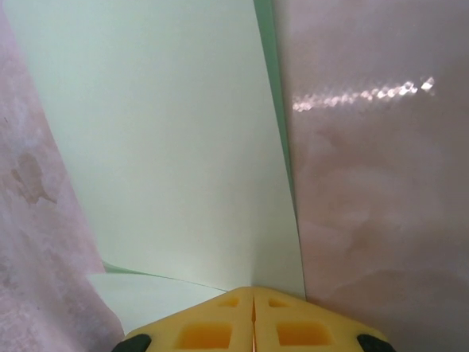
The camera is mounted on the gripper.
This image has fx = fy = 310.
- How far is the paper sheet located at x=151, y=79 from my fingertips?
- About 72 mm straight-line.
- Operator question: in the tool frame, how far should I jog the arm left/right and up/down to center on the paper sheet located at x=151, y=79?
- Shift 30 mm to the left and 60 mm up.
